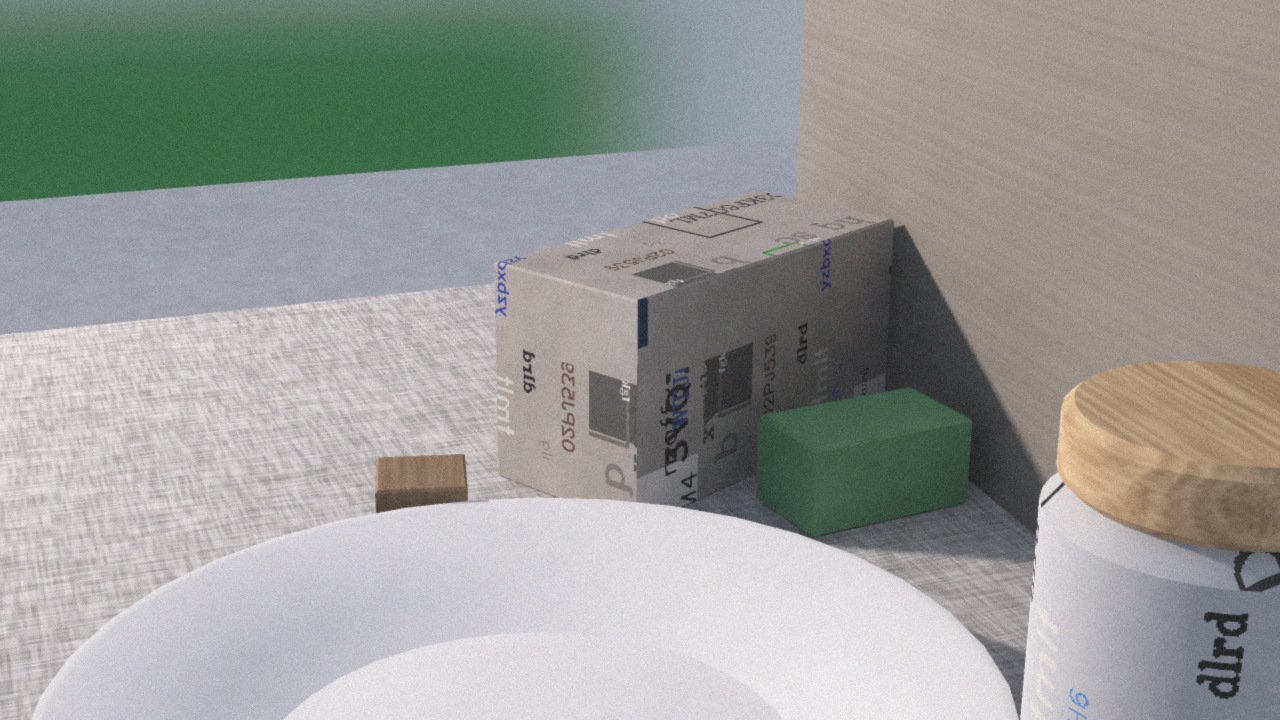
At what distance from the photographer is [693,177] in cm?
496.1

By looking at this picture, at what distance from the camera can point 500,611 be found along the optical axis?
0.49m

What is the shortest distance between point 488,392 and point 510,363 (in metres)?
0.10

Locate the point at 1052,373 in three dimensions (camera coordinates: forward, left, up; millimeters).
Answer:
(535, -124, -4)

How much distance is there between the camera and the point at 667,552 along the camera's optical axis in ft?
1.65

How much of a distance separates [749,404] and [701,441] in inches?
0.98

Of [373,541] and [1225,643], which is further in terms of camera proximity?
[373,541]

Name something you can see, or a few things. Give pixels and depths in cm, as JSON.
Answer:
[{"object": "box", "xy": [684, 344], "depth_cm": 55.4}]

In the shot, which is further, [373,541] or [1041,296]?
[1041,296]

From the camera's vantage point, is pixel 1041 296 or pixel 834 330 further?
pixel 834 330

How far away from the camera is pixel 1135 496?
29.7cm

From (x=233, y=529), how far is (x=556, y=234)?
3.84m

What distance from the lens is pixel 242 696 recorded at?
44.3 centimetres

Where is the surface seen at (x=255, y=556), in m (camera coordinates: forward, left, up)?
(0.486, 0.105, -0.054)

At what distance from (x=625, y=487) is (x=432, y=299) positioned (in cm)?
25.4

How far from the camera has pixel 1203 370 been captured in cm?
33.2

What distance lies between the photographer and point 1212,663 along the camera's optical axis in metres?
0.29

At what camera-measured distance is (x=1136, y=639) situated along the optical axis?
0.30 meters
